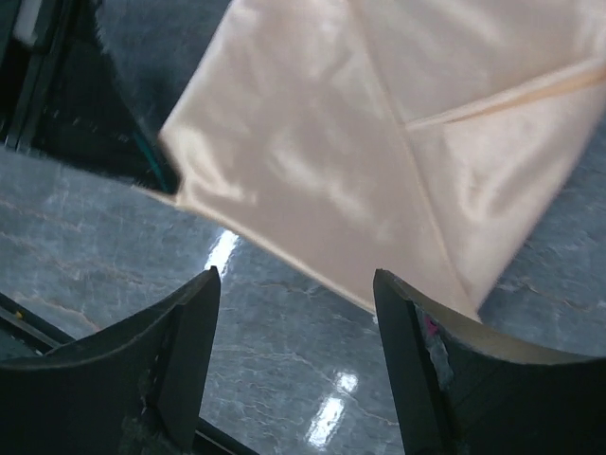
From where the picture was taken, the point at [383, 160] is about 24.2cm away.
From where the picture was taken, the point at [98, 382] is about 6.1cm away.
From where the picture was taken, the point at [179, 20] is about 26.4cm away.
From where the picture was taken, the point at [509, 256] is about 23.0cm away.
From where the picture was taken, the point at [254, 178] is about 24.9cm away.
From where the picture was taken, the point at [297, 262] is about 24.6cm away.
